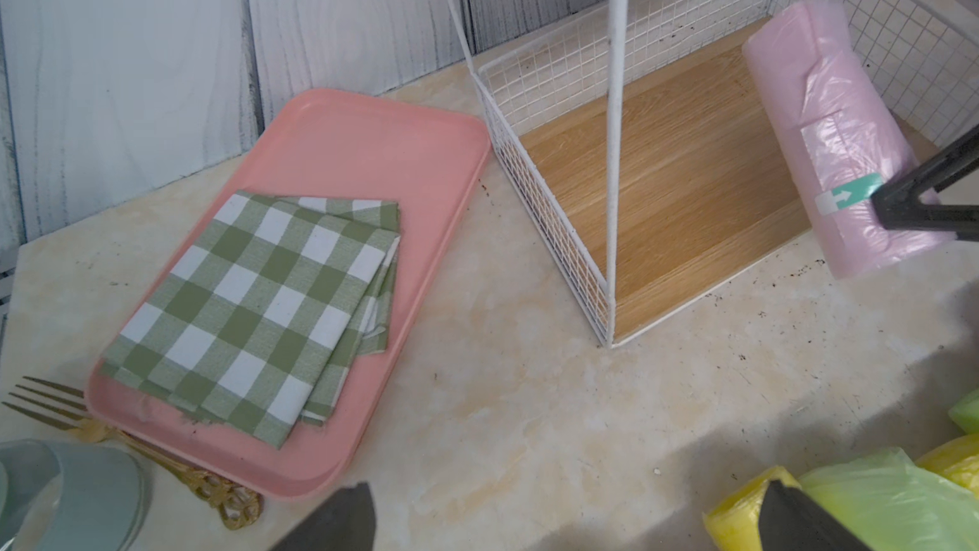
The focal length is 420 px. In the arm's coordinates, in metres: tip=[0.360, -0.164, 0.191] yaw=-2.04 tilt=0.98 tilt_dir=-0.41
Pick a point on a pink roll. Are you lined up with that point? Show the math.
Pink roll: at (845, 147)
Spot straight below the gripper: (579, 510)
Offset right in the image ≈ 0.136 m
Offset up in the image ≈ 0.142 m
Image right, in the arm's axes = (cos(yaw), sin(yaw)) = (cos(-2.04), sin(-2.04)) = (-0.452, -0.892)
Image up, in the arm's axes = (-sin(yaw), cos(yaw)) = (0.892, -0.452)
Move = offset right × image right + offset up × image up = 0.136 × (-0.452, -0.892) + 0.142 × (0.892, -0.452) = (0.065, -0.185) m
Goal = tip + move = (0.360, -0.164) + (0.065, -0.185) = (0.425, -0.349) m
Distance to move = √(0.065² + (-0.185)²) = 0.196 m
Lined up (within 0.02 m)? 0.196 ≥ 0.02, so no
